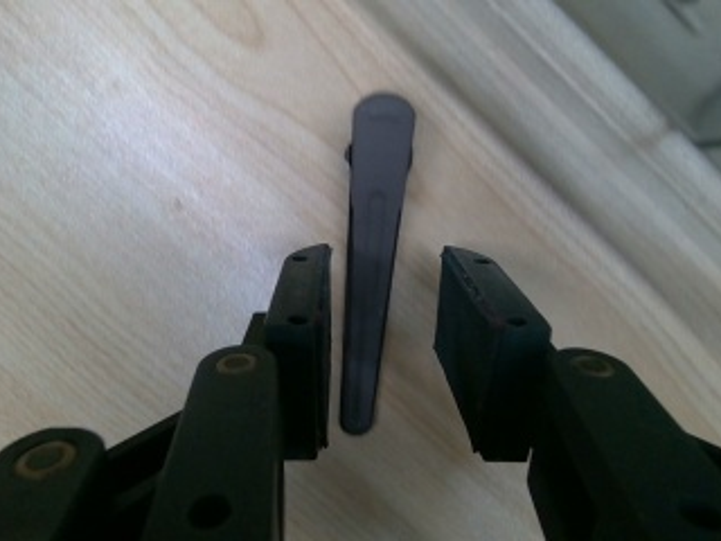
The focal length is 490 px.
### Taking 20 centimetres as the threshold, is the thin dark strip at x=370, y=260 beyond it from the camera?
No.

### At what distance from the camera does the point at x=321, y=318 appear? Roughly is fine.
8 centimetres.

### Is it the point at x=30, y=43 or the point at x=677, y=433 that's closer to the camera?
The point at x=677, y=433.

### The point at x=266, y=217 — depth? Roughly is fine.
11 centimetres.

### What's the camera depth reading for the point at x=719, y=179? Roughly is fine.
11 centimetres.

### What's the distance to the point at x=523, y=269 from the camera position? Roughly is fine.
11 centimetres.

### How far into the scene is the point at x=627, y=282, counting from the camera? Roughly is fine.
11 centimetres.

